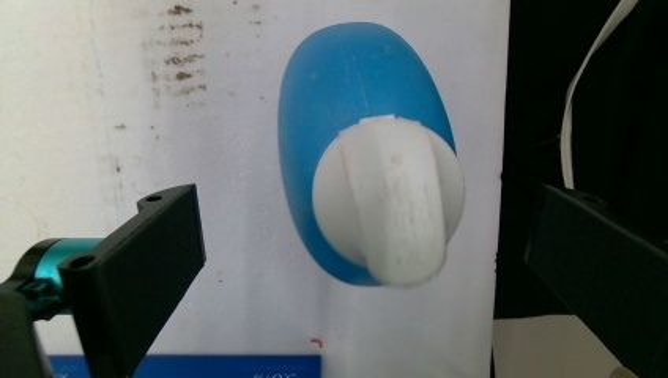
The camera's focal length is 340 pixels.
1. Which one is farther, camera-wise: the surface at [256, 303] or the surface at [418, 192]?
surface at [256, 303]
2. How far away does the surface at [593, 164] sit from the point where this was shot (inches)? Just the number.
12.5
3. distance from camera to the surface at [520, 268] (inches)? Just the number.
14.3
4. What is the depth value of the surface at [648, 123] (inches)? Just the number.
11.3
5. Range to the surface at [43, 33] (inches)? Just the number.
9.5
6. Give an estimate of the distance between the surface at [648, 123] and the surface at [43, 33]. (Unit: inches) Just the number.
18.8
7. Please report the distance between the lens and the surface at [219, 270]. (Unit: inches) Just the number.
10.6
8. How far apart, point to point, are the surface at [418, 192] and the surface at [256, 303] (inches)? Just the number.
9.3
